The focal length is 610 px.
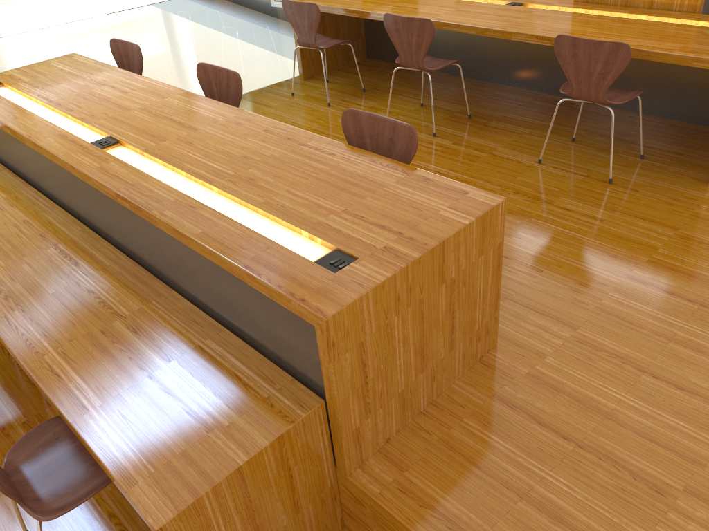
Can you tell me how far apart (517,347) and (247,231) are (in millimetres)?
1054

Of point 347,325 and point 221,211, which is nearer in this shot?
point 347,325

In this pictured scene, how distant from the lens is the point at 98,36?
13.0ft

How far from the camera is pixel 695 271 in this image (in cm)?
248

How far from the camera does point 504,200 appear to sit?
6.17 feet

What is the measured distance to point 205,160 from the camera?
2310 mm

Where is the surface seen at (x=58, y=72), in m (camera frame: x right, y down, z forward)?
(-1.68, -1.10, 3.49)

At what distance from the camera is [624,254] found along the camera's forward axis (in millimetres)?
2620

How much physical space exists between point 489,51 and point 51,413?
364 centimetres

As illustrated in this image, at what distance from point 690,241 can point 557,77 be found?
1.90 m

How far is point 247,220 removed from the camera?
1947 mm

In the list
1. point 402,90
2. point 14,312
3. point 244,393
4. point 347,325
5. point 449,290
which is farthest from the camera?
point 402,90

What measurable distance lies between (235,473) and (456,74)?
3.94 metres

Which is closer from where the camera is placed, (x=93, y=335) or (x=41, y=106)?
(x=93, y=335)

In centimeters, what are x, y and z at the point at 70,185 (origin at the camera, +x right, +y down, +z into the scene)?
(-119, -33, 256)

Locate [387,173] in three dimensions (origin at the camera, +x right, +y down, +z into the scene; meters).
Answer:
(0.11, -0.31, 2.09)

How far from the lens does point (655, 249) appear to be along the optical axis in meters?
2.63

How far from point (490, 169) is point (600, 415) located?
1768 mm

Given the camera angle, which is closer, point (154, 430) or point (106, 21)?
point (154, 430)

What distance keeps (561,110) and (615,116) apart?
339 millimetres

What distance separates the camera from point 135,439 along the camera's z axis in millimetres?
1619

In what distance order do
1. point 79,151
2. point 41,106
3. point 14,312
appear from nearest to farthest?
point 14,312, point 79,151, point 41,106

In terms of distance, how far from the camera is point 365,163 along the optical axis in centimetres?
217
